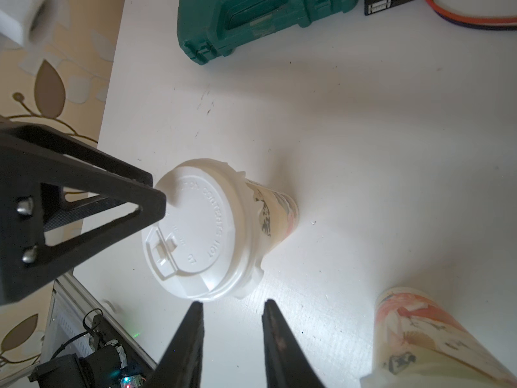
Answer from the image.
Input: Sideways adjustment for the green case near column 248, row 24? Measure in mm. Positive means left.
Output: -23
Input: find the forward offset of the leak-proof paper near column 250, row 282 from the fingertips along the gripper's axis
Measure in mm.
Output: 41
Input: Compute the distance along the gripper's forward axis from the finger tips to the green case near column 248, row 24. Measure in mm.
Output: 290
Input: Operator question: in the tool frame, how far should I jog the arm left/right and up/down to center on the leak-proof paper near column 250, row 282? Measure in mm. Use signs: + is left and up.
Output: -13, -27
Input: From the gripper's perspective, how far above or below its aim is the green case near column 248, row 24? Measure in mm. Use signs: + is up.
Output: 143
